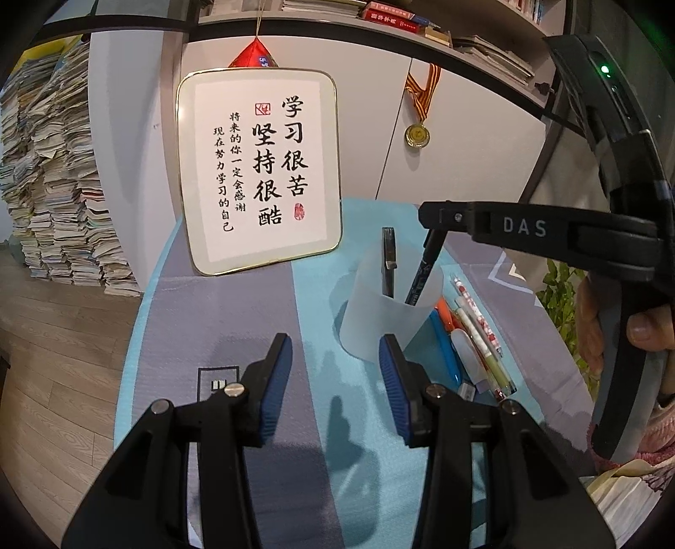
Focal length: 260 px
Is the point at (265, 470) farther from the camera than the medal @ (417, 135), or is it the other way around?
The farther one is the medal @ (417, 135).

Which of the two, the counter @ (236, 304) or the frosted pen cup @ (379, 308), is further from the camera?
Looks like the counter.

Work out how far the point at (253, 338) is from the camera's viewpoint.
Maybe 0.235 meters.

